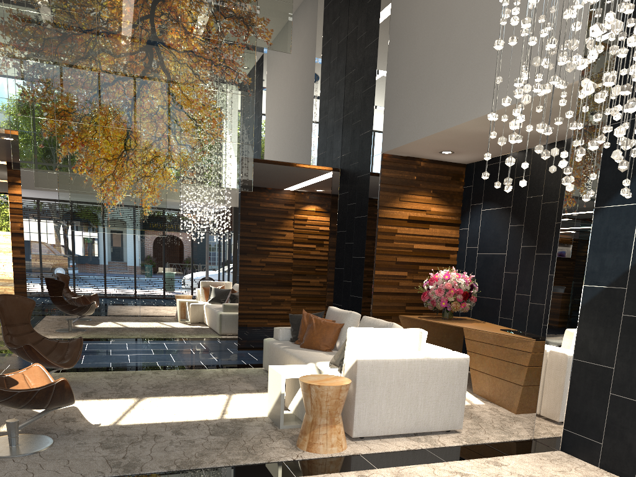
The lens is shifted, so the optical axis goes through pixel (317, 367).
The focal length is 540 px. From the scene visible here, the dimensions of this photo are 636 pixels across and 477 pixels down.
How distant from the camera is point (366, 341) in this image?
4.32 m

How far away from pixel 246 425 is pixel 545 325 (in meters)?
3.68

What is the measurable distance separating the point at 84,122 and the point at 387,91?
12.0ft

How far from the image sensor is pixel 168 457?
3.69 metres

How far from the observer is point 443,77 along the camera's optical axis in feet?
18.4

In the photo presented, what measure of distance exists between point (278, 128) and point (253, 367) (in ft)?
11.6

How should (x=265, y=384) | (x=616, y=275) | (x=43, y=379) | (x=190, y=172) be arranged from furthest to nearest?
(x=190, y=172) > (x=265, y=384) > (x=43, y=379) > (x=616, y=275)

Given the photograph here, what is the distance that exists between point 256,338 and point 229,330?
1464 millimetres

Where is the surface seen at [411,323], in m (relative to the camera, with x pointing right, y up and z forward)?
(1.25, 0.58, 7.17)

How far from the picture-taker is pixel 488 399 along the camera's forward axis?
577 centimetres

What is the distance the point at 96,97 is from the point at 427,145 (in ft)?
12.6

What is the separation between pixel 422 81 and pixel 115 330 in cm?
505

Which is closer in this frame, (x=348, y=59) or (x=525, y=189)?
(x=525, y=189)

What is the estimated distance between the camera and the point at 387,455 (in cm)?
396

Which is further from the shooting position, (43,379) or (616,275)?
(43,379)

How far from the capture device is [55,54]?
230 inches

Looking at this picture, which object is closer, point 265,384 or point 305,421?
point 305,421

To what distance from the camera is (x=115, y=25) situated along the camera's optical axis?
599 cm

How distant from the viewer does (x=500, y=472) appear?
3.70 meters

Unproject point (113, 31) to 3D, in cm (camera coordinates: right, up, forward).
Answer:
(-228, 376, 600)

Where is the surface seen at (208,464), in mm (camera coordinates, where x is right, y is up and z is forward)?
(-732, -652, 3599)

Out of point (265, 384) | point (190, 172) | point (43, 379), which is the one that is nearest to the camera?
point (43, 379)

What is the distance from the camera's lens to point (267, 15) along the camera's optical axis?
652 centimetres
